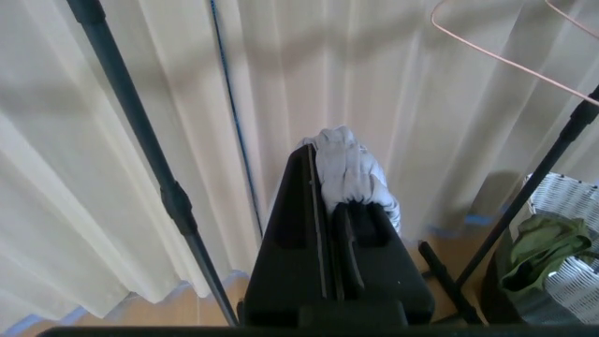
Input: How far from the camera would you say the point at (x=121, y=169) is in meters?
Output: 0.751
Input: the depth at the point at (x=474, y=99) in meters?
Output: 0.757
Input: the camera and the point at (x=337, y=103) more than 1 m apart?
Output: Nope.
